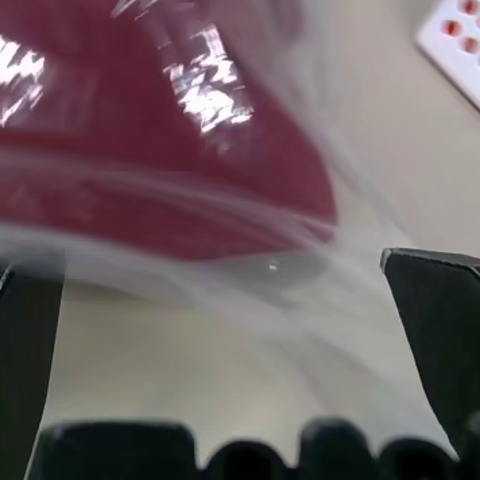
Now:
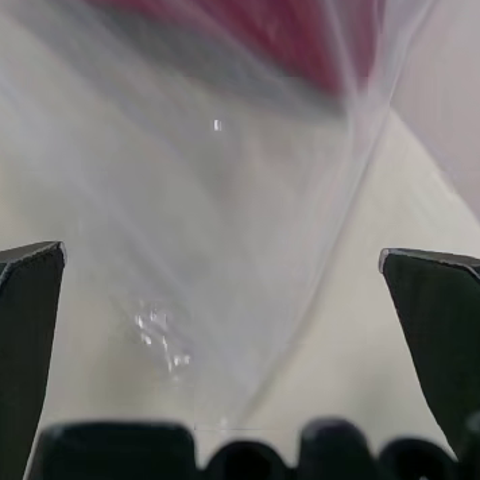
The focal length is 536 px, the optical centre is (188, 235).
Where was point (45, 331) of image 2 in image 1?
on the gripper
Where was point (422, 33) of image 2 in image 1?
[307, 49]
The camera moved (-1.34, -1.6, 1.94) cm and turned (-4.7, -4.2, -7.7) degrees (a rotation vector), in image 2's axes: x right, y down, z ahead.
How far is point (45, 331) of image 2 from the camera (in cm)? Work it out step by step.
Match in image 1: it moves with the camera, so can't triangulate
Depth: about 8.9 cm
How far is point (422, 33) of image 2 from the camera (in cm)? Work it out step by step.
Match in image 1: (307, 49)
Lens distortion: small
With the camera's turn undone = (307, 49) rotated by (4.7, 4.2, 7.7) degrees = (382, 15)
Shift in x = 382 - 422 = -40 px
Pixels from centre = 382 - 188 = 194 px
Depth = (focal length * move right - pixels from centre * move ahead) / shift = (536 * (-1.34) - 194 * 1.94) / (-40) = (-718.24 - 376.36) / (-40) = -1094.6 / (-40) = 27.4 cm
